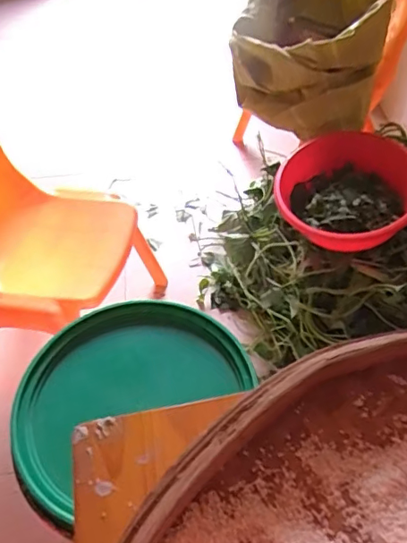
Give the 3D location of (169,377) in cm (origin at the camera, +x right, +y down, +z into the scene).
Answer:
(-4.7, 14.9, 75.2)

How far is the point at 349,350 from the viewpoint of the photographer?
0.452 m

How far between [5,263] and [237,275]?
0.526 metres

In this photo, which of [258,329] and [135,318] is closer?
[135,318]

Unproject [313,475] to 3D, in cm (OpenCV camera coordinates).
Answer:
(8.8, 16.3, 42.8)

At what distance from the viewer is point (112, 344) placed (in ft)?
2.492

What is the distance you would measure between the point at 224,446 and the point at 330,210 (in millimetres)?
818

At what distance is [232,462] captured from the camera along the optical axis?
1.417 ft

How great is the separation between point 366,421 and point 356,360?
5.2 cm

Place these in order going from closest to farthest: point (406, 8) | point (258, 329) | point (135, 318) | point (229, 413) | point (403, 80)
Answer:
point (229, 413) → point (135, 318) → point (258, 329) → point (406, 8) → point (403, 80)

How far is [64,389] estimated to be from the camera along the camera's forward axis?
726 mm

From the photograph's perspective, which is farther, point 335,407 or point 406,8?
point 406,8

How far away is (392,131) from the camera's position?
4.502ft

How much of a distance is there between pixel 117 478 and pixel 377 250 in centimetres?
83.5

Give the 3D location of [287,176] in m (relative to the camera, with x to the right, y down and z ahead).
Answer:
(0.190, -0.213, 1.195)

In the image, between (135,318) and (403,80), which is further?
(403,80)

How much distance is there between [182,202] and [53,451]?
917 mm

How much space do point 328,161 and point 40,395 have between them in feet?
2.731

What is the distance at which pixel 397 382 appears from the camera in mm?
475

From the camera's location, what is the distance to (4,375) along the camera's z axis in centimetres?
113.5

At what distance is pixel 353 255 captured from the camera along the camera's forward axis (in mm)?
1090

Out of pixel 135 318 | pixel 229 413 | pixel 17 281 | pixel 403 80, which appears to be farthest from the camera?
pixel 403 80

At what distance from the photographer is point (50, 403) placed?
2.322ft
